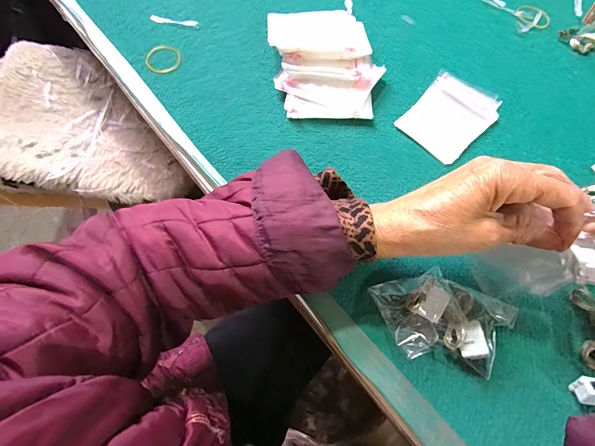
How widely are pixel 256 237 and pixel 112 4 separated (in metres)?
0.43

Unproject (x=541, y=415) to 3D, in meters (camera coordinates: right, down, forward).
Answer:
(0.186, 0.146, 0.252)

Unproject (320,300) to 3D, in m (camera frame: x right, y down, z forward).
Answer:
(0.019, 0.066, 0.282)

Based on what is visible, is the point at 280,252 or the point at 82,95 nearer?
the point at 280,252

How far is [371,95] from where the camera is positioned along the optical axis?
1.217 feet

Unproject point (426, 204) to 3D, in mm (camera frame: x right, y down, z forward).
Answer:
(87, -13, 224)

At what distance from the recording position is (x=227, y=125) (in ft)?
1.20

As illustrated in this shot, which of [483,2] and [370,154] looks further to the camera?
[483,2]

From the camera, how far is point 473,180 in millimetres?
215

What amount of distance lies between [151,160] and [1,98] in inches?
11.54

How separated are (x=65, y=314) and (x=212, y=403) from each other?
15.8cm

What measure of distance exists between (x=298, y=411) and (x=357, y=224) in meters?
0.58

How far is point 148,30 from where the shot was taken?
1.372 ft

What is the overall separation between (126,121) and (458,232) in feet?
1.99

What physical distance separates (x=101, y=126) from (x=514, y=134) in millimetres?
639

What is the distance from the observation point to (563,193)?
0.20m

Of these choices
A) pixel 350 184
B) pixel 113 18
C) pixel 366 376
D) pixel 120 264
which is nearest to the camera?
pixel 120 264

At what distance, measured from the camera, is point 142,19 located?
1.413ft

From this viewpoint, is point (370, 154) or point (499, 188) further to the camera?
point (370, 154)

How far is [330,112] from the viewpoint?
0.37 m

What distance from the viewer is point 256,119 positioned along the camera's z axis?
369 mm

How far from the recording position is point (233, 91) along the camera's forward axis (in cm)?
38.6

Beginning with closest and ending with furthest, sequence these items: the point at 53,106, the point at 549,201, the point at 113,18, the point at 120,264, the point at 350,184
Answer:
the point at 549,201 → the point at 120,264 → the point at 350,184 → the point at 113,18 → the point at 53,106
